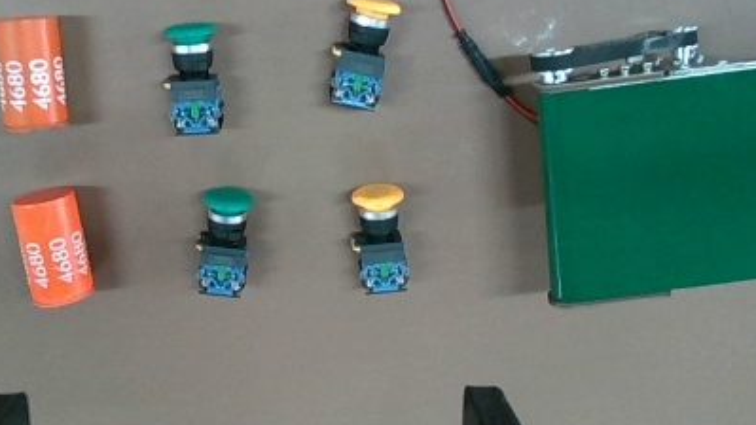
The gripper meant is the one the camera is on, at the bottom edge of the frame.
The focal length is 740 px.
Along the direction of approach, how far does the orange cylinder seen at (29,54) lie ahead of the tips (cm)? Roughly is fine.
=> roughly 35 cm
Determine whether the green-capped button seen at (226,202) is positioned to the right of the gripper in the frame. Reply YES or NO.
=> NO
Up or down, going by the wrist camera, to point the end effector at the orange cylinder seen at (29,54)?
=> up
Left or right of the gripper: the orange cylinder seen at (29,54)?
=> left
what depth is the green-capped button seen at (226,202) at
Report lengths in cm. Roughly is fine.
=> roughly 54 cm
